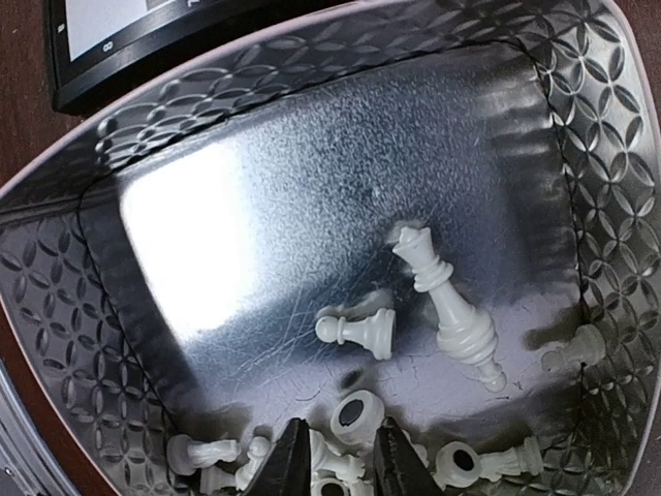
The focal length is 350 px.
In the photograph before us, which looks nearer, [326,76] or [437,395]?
[326,76]

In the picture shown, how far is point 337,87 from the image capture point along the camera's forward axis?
9.6 cm

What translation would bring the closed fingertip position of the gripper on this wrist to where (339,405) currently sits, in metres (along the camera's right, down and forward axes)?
(0.000, 0.002, 0.023)

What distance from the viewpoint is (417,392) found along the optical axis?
4.64 inches

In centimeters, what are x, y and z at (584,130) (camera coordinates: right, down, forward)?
(7.2, -3.3, 8.0)

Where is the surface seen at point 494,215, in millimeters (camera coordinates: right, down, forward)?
(50, -10, 104)

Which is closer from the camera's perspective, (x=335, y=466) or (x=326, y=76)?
(x=326, y=76)

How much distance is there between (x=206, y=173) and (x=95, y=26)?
0.218 ft

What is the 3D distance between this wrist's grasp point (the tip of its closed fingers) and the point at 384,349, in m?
0.028

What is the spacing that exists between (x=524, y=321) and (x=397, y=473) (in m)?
0.076

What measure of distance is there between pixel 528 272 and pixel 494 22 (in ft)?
0.262

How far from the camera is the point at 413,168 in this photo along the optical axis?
4.00 inches

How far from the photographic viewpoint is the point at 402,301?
0.111 meters

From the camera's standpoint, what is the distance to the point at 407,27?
0.219ft

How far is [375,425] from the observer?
102 mm

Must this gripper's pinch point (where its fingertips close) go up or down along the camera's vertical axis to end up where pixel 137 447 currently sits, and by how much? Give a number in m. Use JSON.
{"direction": "down", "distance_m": 0.018}

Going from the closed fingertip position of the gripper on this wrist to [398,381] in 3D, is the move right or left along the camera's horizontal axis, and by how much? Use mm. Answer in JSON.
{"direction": "right", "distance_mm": 20}

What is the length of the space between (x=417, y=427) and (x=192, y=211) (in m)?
0.114

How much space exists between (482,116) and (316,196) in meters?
0.058

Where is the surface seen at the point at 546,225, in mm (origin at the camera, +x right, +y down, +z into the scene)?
(71, -7, 103)

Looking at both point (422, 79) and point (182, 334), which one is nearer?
point (422, 79)

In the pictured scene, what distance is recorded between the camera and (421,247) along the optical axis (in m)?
0.094

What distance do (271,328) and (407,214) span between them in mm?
58

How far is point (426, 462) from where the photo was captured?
4.53 inches

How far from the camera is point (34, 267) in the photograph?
0.262 feet
